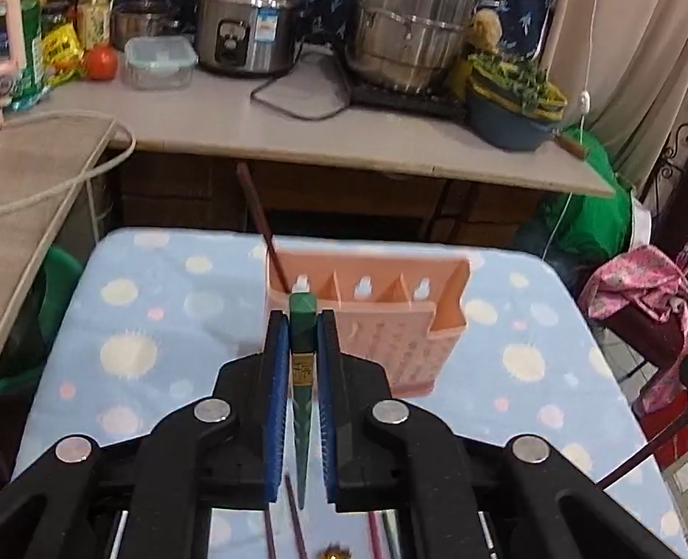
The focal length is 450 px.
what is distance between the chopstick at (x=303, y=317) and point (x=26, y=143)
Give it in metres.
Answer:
0.669
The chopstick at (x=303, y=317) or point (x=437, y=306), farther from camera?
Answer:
point (x=437, y=306)
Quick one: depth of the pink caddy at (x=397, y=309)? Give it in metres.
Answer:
0.361
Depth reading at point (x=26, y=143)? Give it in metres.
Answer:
0.546
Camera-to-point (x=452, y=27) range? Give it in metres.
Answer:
0.828
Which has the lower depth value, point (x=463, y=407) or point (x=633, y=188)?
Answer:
point (x=463, y=407)
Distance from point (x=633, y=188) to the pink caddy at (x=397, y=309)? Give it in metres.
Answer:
1.364
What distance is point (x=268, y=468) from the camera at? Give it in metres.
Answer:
0.073
